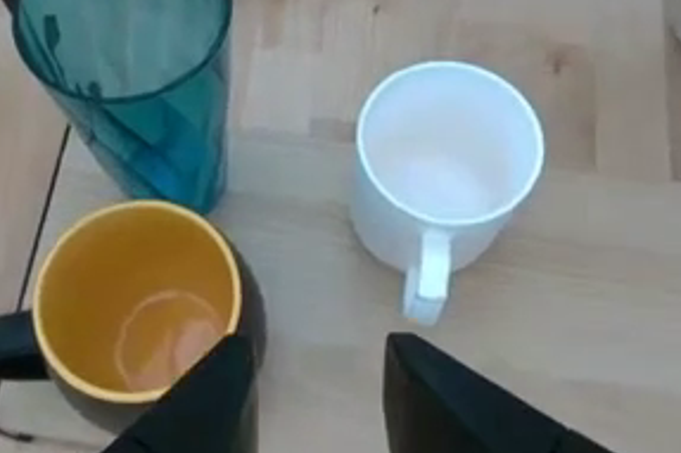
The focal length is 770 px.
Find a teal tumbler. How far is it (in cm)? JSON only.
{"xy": [122, 5], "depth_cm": 36.7}
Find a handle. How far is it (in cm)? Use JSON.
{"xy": [1, 352], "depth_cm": 33.5}
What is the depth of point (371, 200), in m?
0.367
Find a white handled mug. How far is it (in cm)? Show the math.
Position in the image: (449, 129)
Endpoints: (356, 126), (500, 231)
Apparent size = sqrt((500 - 356)**2 + (231 - 126)**2) = 178 px
Actual size ~ 8.2 cm
Depth = focal length * actual size / apparent size = 770 * 8.2 / 178 = 35.5 cm
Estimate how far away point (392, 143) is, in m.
0.372
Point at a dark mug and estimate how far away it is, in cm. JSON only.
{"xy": [148, 290], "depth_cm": 40.7}
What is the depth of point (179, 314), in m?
0.417
